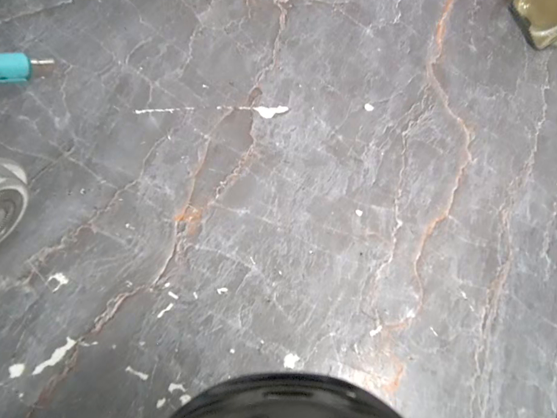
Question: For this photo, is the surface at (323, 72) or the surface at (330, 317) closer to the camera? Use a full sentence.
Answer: From the camera's viewpoint, the closer of the surface at (323, 72) and the surface at (330, 317) is the surface at (330, 317).

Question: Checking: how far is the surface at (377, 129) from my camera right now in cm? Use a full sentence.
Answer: The camera is separated from the surface at (377, 129) by 21.0 centimeters.

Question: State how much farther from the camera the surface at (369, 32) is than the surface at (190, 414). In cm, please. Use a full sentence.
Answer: Behind the surface at (190, 414), at a greater camera distance, sits the surface at (369, 32), by 16.4 centimeters.

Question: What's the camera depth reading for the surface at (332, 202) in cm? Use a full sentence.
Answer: In this image, the depth of the surface at (332, 202) is roughly 18.4 centimeters.

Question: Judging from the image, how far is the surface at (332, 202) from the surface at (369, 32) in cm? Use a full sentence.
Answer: A string stretched from the surface at (332, 202) to the surface at (369, 32) would measure 10.8 centimeters.

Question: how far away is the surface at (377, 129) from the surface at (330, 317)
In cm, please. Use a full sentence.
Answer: The straight-line distance between the surface at (330, 317) and the surface at (377, 129) is 9.7 centimeters.

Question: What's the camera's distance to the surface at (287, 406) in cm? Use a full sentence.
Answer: Looking through the camera, the surface at (287, 406) is about 6.9 centimeters away.

